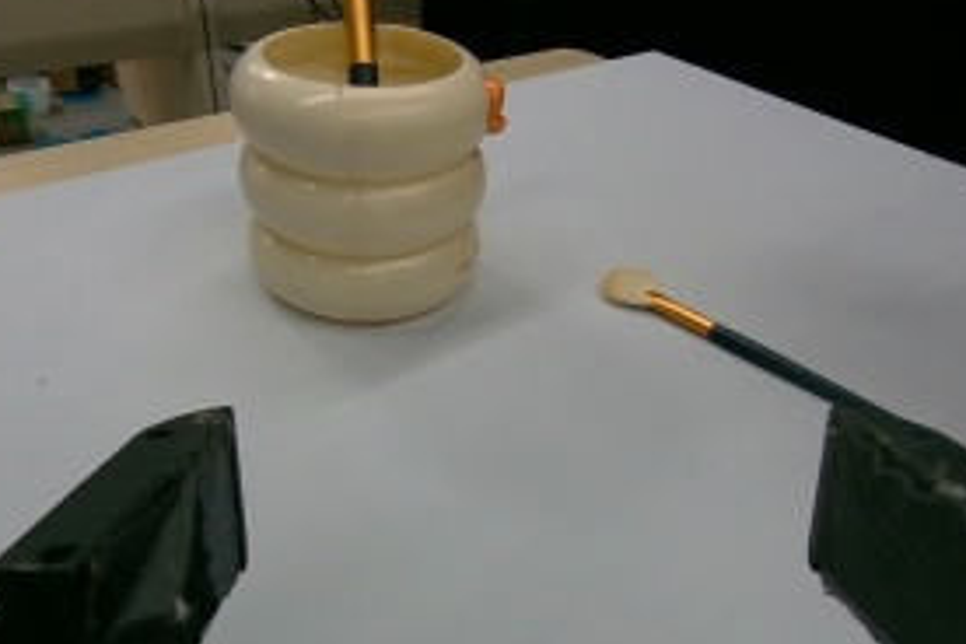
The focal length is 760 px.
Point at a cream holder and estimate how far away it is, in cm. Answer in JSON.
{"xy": [362, 159], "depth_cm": 27.2}
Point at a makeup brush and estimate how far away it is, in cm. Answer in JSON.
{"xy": [631, 285], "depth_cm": 35.4}
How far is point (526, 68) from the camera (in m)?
0.668
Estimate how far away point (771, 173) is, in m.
0.484
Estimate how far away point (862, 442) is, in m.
0.087
